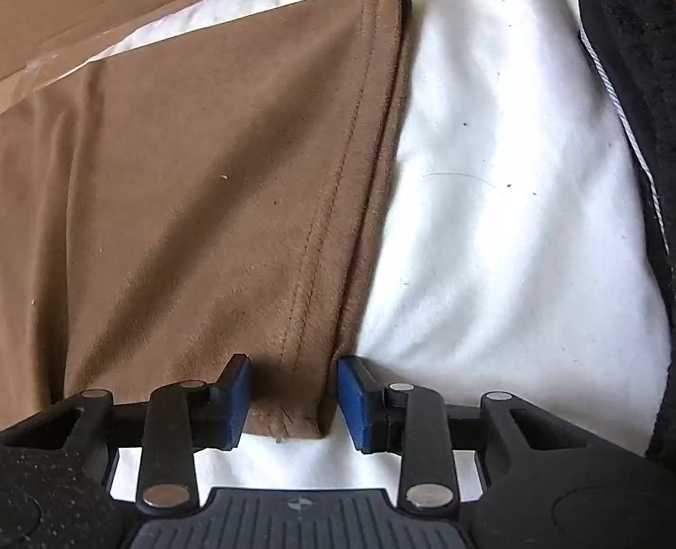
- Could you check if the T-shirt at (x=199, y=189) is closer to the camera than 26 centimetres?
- yep
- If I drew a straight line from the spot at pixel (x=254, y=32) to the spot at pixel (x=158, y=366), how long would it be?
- 16.4 centimetres
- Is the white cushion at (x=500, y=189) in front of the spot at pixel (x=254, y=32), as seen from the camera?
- yep
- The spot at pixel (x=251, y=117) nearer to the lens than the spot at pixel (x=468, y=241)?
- nope
